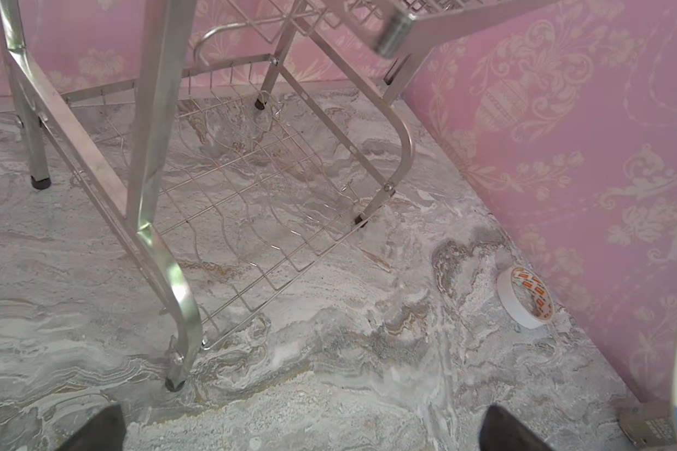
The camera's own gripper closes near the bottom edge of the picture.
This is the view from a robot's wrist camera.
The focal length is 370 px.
remaining end effector advance to the dish rack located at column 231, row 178 ... 38.3 cm
the dish rack L/R of the fingertips ... left
